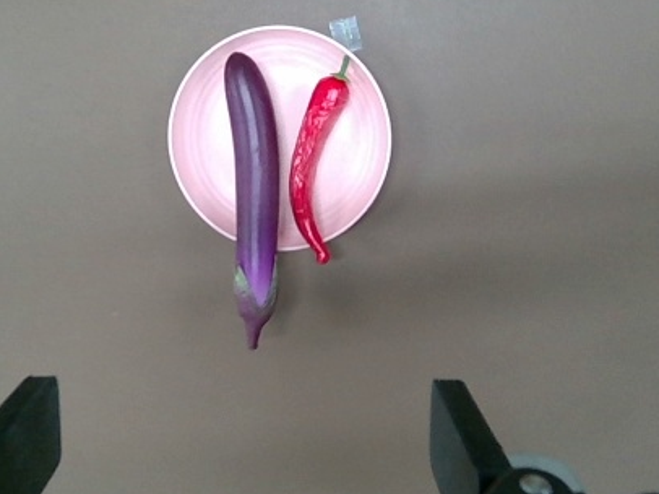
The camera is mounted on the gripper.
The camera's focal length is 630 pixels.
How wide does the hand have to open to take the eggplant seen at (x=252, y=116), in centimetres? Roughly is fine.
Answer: Something like 4cm.
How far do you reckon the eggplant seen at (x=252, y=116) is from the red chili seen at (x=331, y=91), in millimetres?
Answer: 70mm or so.
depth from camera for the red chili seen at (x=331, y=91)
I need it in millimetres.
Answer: About 532mm.
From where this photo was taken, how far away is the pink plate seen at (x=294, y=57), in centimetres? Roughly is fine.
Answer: Roughly 56cm from the viewpoint.
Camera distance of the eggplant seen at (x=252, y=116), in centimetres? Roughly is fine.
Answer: Depth: 53cm.
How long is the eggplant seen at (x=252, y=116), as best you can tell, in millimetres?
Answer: Around 232mm long.
